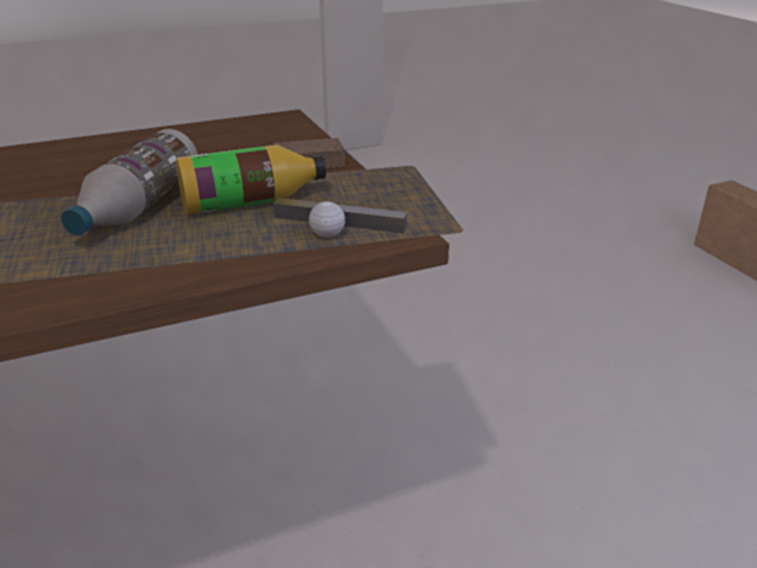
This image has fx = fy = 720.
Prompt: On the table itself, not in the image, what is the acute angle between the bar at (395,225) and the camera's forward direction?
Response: 75°.

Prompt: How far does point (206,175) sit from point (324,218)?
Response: 6 in.

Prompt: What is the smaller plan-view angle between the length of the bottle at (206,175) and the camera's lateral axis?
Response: 21°.

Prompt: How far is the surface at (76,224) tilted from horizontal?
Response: 90°.

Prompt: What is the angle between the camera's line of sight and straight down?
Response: 59°.

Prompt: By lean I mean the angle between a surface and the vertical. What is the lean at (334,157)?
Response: 0°.

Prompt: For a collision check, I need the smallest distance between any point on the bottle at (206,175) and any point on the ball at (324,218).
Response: 3 in.

